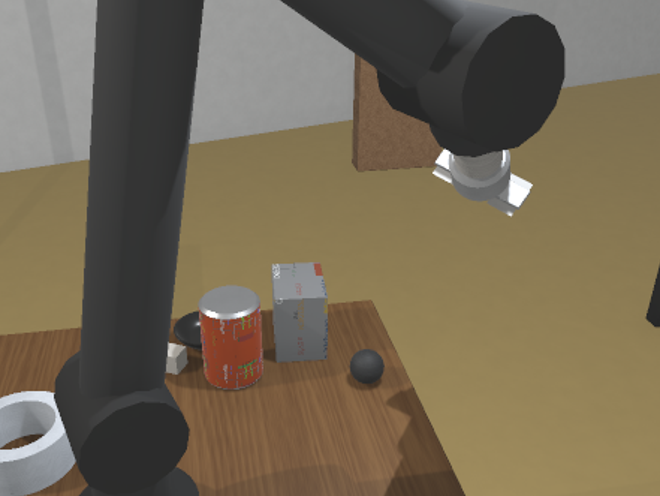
Which of the ball @ 367,366 and the point at 442,397 is at the front, depth-wise?

Pretty sure it's the ball @ 367,366.

Which of the point at 421,219 and the box @ 300,312 is at the front, depth-wise?

Pretty sure it's the box @ 300,312.

Which of the point at 38,490 and the can @ 231,336 is at the front, depth-wise?

Pretty sure it's the point at 38,490.

